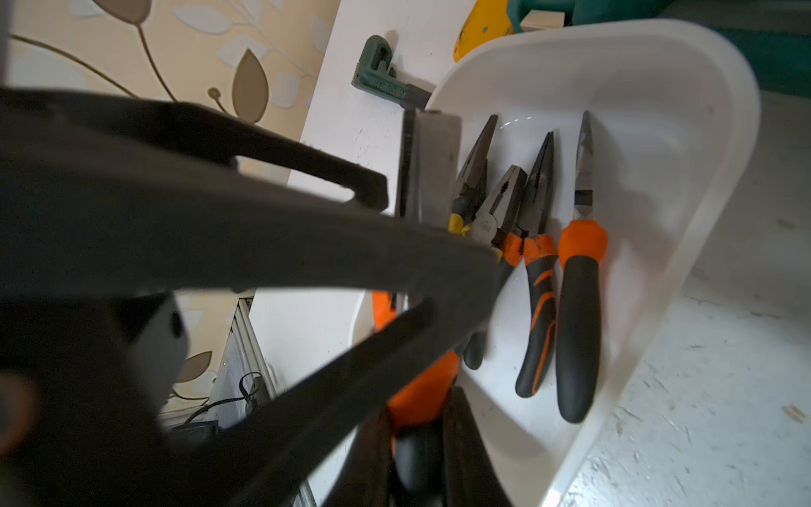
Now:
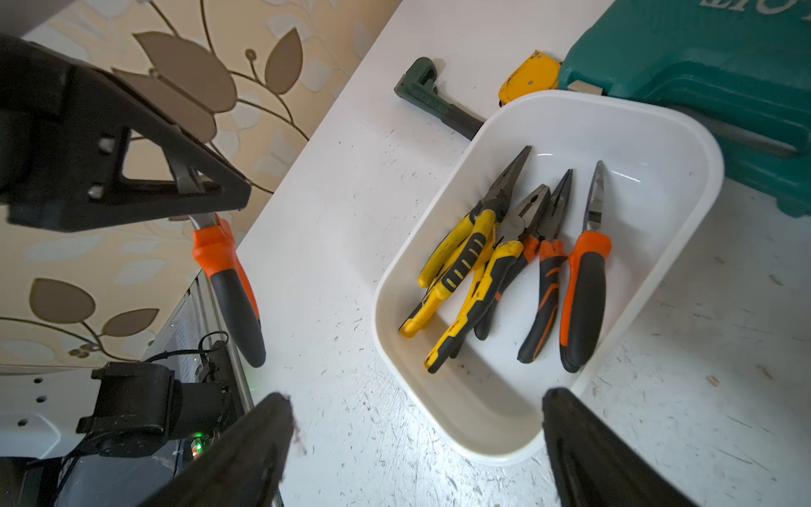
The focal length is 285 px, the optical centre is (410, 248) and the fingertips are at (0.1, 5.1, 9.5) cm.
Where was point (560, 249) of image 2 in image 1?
[547, 246]
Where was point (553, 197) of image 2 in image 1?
[533, 176]
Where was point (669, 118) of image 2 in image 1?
[664, 33]
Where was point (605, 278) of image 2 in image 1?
[600, 286]
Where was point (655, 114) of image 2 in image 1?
[643, 33]
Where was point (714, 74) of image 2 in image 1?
out of view
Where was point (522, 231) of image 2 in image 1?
[495, 233]
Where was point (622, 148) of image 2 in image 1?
[608, 90]
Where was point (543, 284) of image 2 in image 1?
[533, 296]
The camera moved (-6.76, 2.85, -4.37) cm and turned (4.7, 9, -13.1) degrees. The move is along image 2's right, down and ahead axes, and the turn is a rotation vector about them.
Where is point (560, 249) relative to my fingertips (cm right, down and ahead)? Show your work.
In image 1: (547, 246)
Lens distortion: small
Without the rotation = (547, 246) rotated by (-4.7, -9, 13.1) degrees = (491, 293)
Disparity in x = 491 - 560 = -69 px
Pixels from centre = 491 - 410 = 81 px
Depth = (focal length * move right - pixels from centre * move ahead) / disparity = (285 * (-6.76) - 81 * (-4.37)) / (-69) = (-1926.6 - (-353.97)) / (-69) = -1572.63 / (-69) = 22.8 cm
Right of the camera = (x - centre x) * depth / focal length = (560 - 410) * 22.8 / 285 = 12.0 cm
Down from the camera = (y - centre y) * depth / focal length = (249 - 248) * 22.8 / 285 = 0.1 cm
From the fingertips = (right, down, depth) - fingertips = (12.0, 0.1, 22.8) - (0.1, 5.1, 9.5) = (11.9, -5.0, 13.3) cm
Is that point where the fingertips would close? no
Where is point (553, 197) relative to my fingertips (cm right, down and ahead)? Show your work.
In image 1: (533, 176)
Lens distortion: small
Without the rotation = (533, 176) rotated by (-4.7, -9, 13.1) degrees = (491, 226)
Disparity in x = 491 - 553 = -62 px
Pixels from centre = 491 - 410 = 81 px
Depth = (focal length * move right - pixels from centre * move ahead) / disparity = (285 * (-6.76) - 81 * (-4.37)) / (-62) = (-1926.6 - (-353.97)) / (-62) = -1572.63 / (-62) = 25.4 cm
Right of the camera ~ 12.8 cm
Down from the camera ~ -4.2 cm
From the fingertips = (right, down, depth) - fingertips = (12.8, -4.2, 25.4) - (0.1, 5.1, 9.5) = (12.7, -9.3, 15.9) cm
Is that point where the fingertips would close? no
